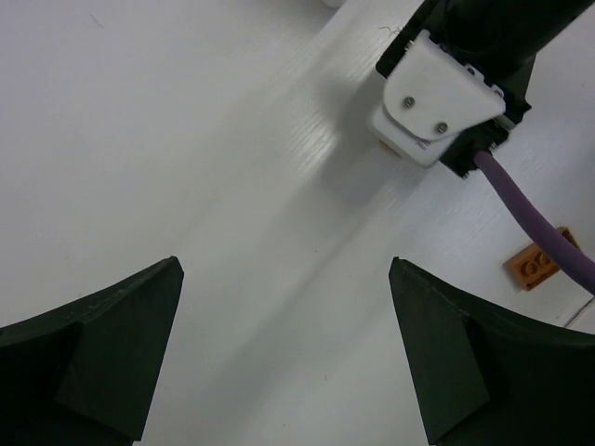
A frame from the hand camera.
Does the camera see the spot at pixel (393, 214) from a shorter distance than the spot at pixel (423, 86)?
A: No
B: Yes
A
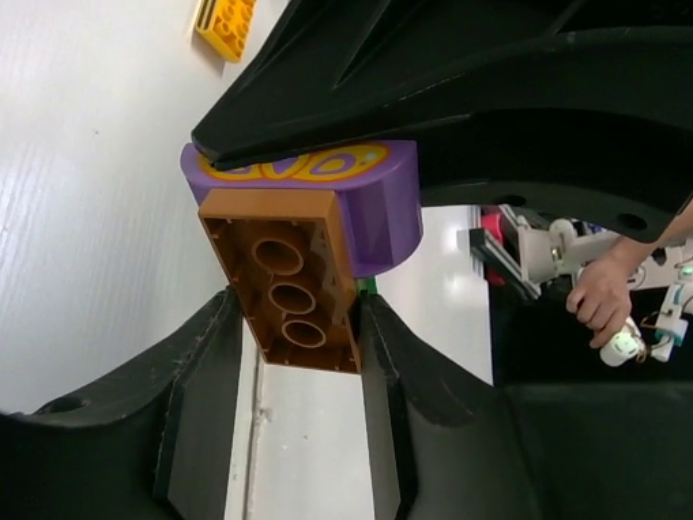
Does the camera see the spot at pixel (104, 74) from a shorter distance than the spot at pixel (100, 407)?
A: Yes
B: No
B
